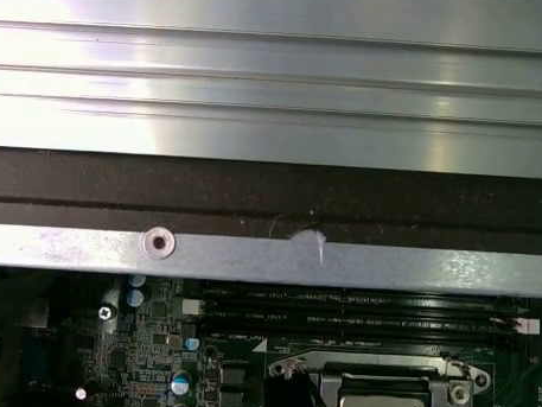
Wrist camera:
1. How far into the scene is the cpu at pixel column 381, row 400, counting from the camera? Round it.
About 21 cm
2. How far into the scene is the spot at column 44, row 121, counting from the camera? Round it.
About 24 cm
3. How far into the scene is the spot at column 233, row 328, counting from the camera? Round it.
About 22 cm
